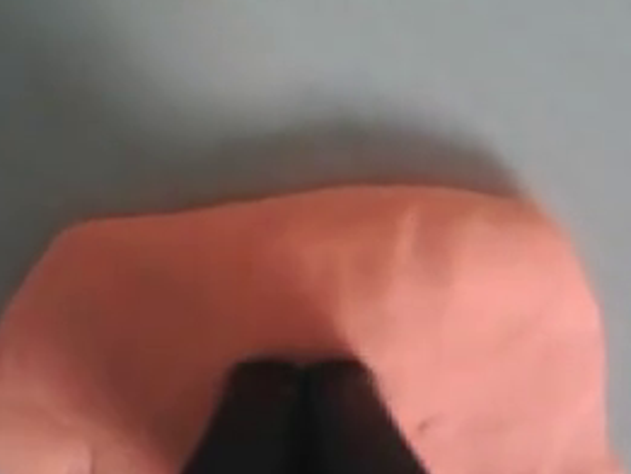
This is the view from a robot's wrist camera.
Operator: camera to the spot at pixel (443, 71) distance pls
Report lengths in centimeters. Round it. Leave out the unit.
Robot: 11
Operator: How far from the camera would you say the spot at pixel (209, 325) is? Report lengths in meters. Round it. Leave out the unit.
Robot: 0.11
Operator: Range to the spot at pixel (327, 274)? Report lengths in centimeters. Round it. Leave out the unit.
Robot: 11
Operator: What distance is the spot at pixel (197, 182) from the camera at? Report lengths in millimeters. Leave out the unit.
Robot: 111
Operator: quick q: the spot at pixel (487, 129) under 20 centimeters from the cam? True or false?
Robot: true
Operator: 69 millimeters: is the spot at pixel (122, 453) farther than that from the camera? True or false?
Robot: true
